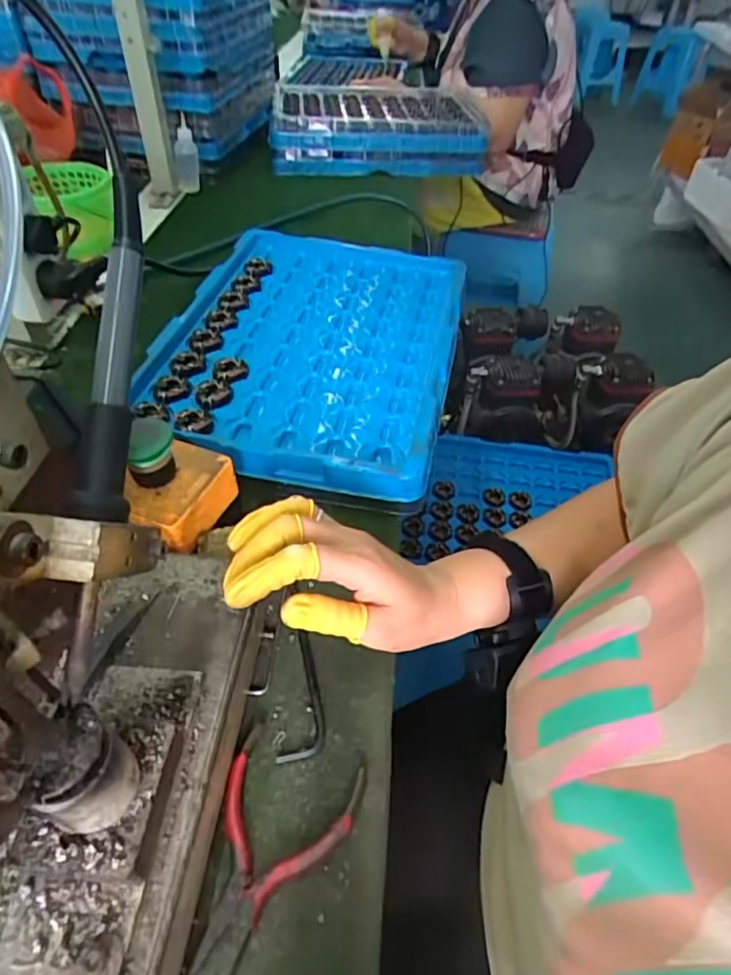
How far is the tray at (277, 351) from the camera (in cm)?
55.4
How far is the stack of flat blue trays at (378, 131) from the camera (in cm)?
107.7
